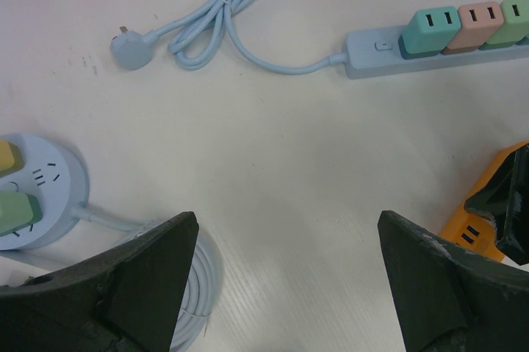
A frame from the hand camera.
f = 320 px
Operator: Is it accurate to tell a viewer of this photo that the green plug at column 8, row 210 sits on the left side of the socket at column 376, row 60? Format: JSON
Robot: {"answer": "yes"}
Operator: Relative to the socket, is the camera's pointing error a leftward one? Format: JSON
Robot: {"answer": "yes"}
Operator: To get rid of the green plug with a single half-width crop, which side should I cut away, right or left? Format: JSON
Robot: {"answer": "left"}
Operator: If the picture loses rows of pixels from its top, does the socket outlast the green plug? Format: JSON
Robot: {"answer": "no"}
